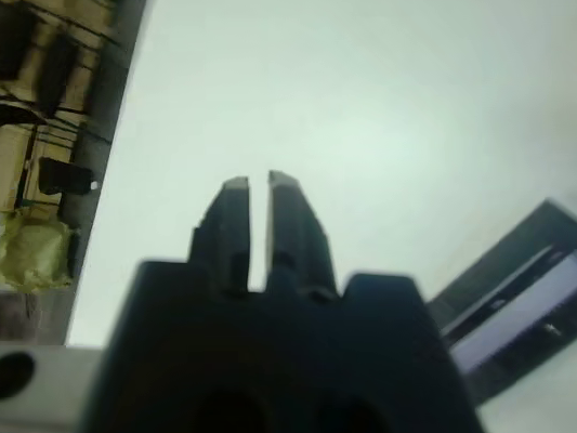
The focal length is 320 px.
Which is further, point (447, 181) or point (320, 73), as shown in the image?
point (320, 73)

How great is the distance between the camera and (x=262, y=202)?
30.0cm

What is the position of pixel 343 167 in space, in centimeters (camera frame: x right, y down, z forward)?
(4.4, -4.0, 26.3)

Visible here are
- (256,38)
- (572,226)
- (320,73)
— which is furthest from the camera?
(256,38)

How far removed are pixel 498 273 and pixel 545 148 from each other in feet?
0.257

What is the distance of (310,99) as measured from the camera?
28.9 cm

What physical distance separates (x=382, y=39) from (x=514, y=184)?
0.482ft

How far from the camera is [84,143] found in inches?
84.12

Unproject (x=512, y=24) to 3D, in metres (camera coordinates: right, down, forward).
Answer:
(0.141, -0.121, 0.210)

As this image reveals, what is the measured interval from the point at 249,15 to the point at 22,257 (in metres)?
2.114

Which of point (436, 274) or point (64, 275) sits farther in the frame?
point (64, 275)

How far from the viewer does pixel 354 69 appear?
268 mm

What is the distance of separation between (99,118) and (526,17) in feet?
7.953

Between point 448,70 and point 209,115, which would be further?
point 209,115

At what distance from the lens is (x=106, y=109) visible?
2.021 m

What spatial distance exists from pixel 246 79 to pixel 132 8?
2316mm

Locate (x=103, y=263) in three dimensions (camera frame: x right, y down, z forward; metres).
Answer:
(-0.282, 0.072, 0.464)

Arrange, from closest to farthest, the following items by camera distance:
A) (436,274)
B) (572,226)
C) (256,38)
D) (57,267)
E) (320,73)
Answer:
(572,226), (436,274), (320,73), (256,38), (57,267)

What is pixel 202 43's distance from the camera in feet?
1.275

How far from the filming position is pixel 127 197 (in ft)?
1.469

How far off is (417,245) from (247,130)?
196mm

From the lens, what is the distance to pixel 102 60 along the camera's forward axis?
2160mm

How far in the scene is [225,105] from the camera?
0.349 m
